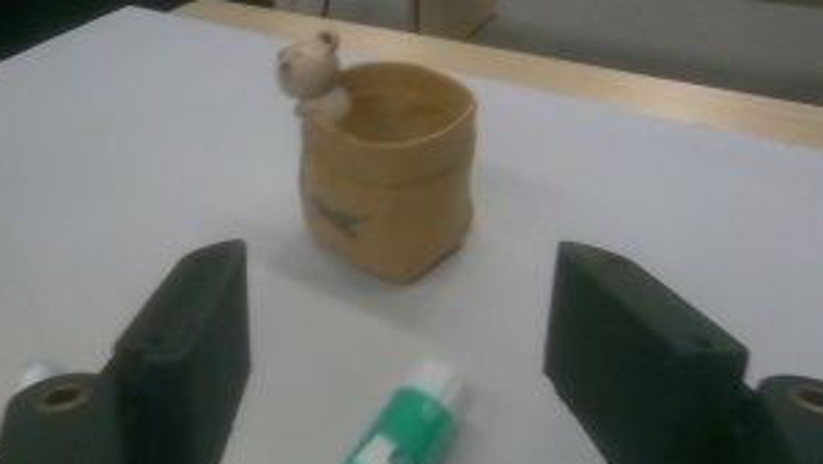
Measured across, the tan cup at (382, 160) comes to 7.3 cm.
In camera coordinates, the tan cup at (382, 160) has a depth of 23.8 cm.
